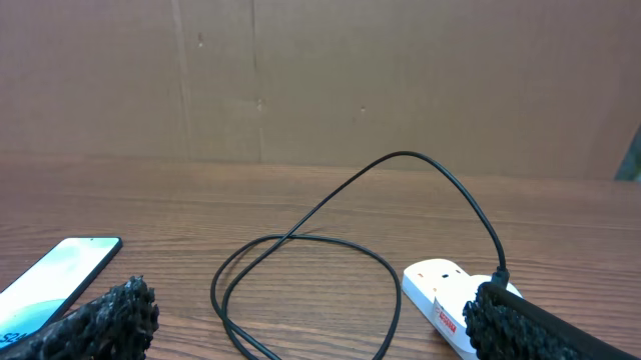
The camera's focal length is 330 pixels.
[INFO] viewer distance to the phone: 319 mm
[INFO] Camera frame vertical offset sign from the tool axis for the phone: down
[INFO] the phone left/right of gripper: left
